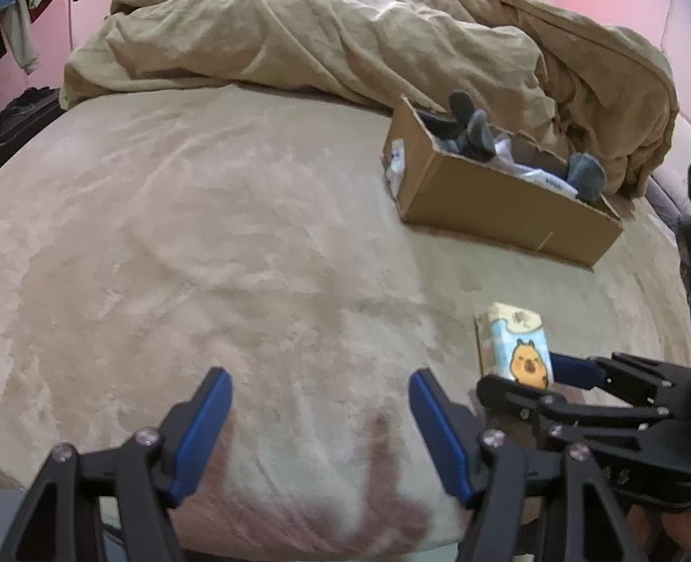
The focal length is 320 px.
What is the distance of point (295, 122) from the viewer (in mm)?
332

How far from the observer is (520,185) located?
0.204 meters

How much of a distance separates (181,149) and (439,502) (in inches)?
13.42

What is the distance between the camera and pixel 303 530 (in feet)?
0.375

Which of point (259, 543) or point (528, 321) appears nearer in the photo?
point (259, 543)

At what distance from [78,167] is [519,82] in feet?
1.835

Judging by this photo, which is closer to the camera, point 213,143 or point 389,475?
point 389,475

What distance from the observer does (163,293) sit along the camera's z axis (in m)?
0.161

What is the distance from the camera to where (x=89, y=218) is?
0.586 ft

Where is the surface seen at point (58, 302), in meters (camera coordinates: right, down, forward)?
(-0.177, 0.011, 0.136)

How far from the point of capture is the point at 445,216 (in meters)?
0.233

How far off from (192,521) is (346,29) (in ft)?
1.719

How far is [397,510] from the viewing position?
12.6 centimetres

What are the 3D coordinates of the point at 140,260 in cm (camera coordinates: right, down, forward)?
(-12.8, -1.4, 16.9)

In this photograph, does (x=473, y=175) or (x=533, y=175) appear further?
(x=533, y=175)

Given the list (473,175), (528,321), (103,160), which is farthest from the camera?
(103,160)

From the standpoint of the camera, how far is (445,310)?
19.5cm

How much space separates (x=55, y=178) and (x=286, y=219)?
0.247 m

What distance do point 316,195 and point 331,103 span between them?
240 millimetres

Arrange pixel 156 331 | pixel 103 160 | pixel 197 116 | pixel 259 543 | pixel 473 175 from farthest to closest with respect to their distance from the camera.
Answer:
1. pixel 197 116
2. pixel 103 160
3. pixel 473 175
4. pixel 156 331
5. pixel 259 543

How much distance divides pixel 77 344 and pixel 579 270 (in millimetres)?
432

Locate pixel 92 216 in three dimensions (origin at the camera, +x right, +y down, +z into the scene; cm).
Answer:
(-18.9, -5.2, 18.1)

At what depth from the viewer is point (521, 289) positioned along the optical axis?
0.225m
